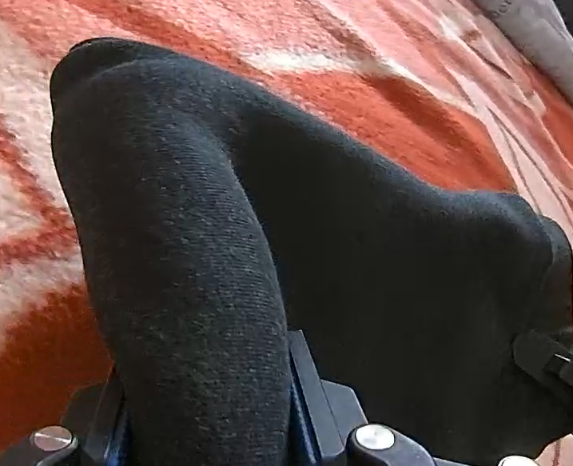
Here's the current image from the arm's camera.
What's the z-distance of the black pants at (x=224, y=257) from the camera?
About 97 mm
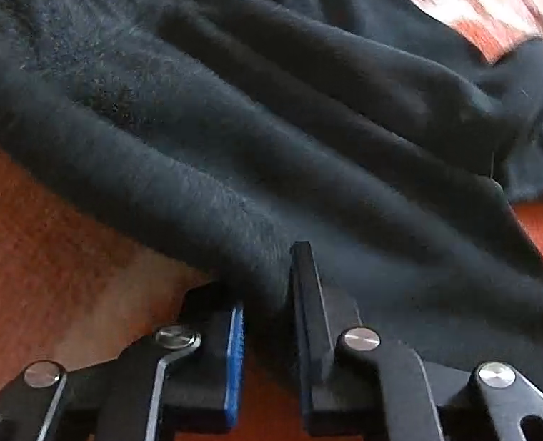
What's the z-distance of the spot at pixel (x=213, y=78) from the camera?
About 172 mm
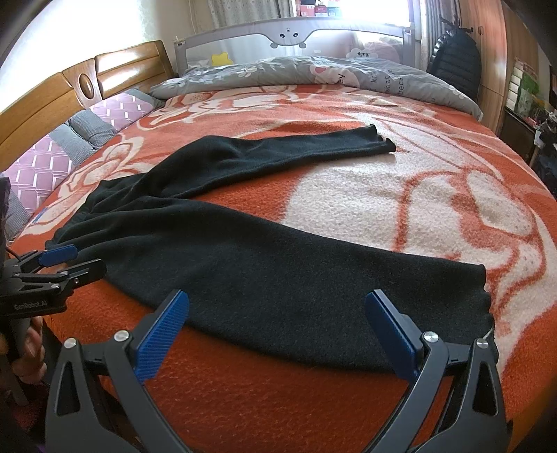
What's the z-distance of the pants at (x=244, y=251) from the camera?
About 210 mm
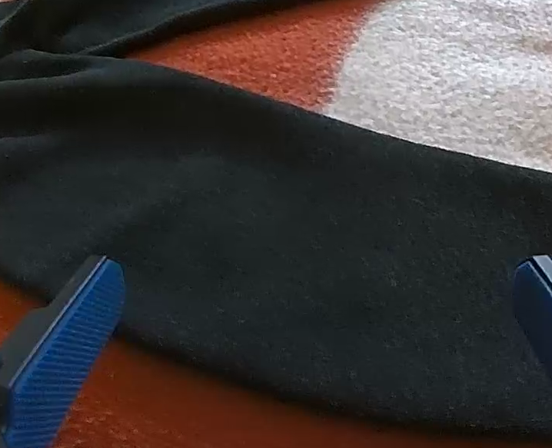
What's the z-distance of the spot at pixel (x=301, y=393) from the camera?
About 159 mm
